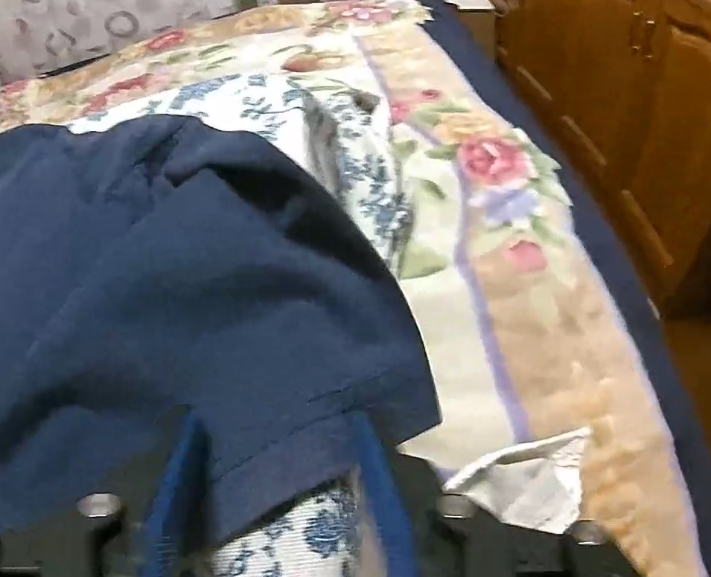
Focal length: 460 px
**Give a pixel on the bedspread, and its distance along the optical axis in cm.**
496,213, 53.9 cm

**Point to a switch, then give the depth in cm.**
not in view

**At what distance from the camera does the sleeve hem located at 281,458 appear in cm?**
10.1 cm

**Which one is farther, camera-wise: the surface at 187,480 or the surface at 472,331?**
the surface at 472,331

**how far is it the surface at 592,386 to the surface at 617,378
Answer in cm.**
3.2 cm

